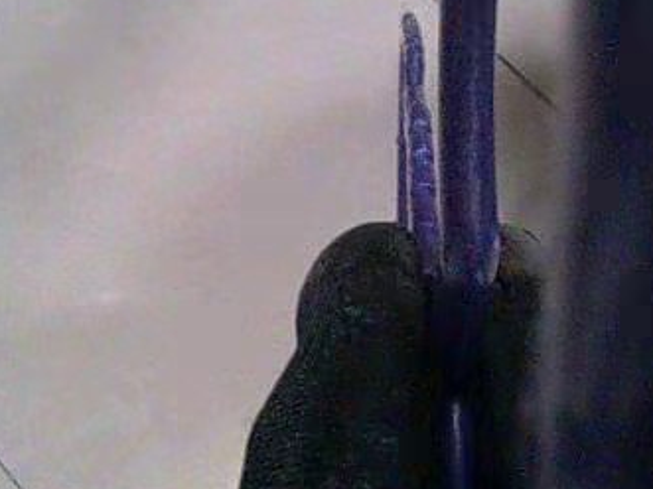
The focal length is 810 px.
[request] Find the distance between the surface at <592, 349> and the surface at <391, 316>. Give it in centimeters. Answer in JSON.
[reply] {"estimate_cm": 2.6}
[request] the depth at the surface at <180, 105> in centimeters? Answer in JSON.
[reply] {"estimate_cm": 70.9}
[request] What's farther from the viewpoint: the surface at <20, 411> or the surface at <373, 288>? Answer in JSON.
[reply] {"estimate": "surface at <20, 411>"}
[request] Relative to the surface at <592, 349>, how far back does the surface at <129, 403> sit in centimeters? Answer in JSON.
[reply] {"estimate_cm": 64.2}
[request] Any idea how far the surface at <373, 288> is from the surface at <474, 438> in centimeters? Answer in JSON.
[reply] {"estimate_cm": 1.7}
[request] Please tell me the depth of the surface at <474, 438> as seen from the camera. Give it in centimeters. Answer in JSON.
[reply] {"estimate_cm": 6.7}
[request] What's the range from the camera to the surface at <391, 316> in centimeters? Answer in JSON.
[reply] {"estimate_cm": 7.3}
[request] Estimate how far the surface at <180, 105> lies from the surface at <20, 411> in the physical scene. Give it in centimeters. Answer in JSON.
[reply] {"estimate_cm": 32.1}
